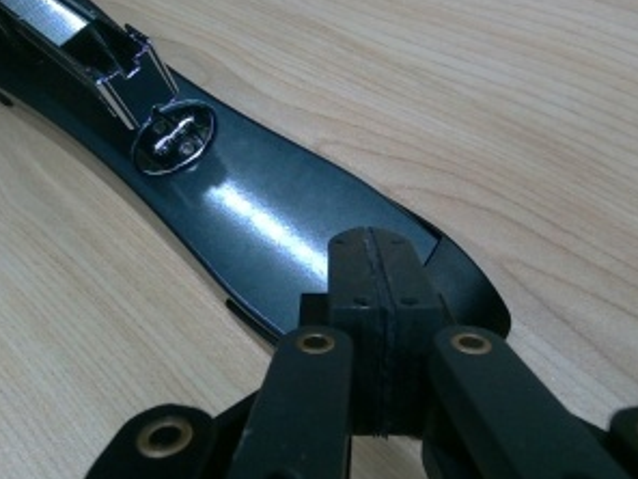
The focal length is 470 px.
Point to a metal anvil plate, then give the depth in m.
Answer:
(175, 139), 0.142 m

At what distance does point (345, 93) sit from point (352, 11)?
42 millimetres

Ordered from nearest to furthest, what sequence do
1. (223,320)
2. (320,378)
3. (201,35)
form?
(320,378) < (223,320) < (201,35)

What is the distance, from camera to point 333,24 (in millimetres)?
179

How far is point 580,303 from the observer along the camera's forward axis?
0.120 meters

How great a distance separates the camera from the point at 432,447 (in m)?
0.071

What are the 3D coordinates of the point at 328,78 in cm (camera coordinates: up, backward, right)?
(5.7, -16.7, 0.4)

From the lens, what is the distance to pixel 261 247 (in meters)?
0.125

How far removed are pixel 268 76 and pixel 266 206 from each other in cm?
6.6

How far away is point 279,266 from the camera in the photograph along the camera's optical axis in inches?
4.78

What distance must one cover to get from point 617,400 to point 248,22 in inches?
6.96

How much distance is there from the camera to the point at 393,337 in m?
0.075

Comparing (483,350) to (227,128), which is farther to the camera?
(227,128)

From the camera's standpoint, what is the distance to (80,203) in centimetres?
15.8

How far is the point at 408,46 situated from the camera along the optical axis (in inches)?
6.64

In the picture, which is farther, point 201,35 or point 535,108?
point 201,35

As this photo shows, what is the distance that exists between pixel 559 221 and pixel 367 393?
0.087 metres

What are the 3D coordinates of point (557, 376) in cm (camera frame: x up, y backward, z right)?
(-3.3, -11.3, 5.8)
